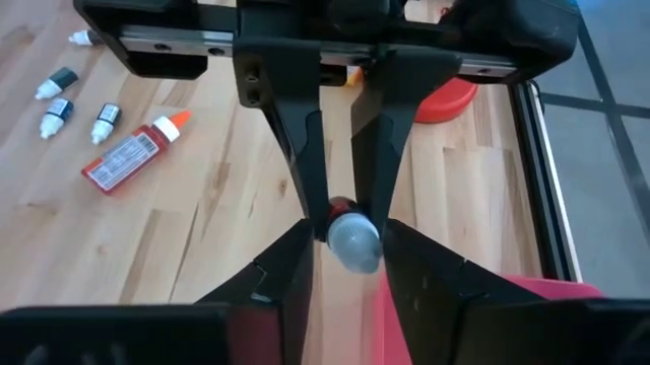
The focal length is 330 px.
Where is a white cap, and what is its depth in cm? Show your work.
Pixel: (352, 234)
Edges: (337, 219), (377, 267)
Apparent size = √((377 − 337)² + (267 − 219)²) = 62 px
Real size ≈ 2.1 cm
Distance = focal length × real size ÷ apparent size = 330 × 2.1 ÷ 62 = 11.2 cm
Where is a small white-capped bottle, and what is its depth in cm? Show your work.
Pixel: (62, 106)
Edges: (42, 138), (66, 100)
Apparent size = √((66 − 42)² + (138 − 100)²) = 45 px
Real size ≈ 4.8 cm
Distance = focal length × real size ÷ apparent size = 330 × 4.8 ÷ 45 = 35.2 cm
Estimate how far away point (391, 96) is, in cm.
12.6
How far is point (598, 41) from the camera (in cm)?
185.8
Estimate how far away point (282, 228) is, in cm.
33.6
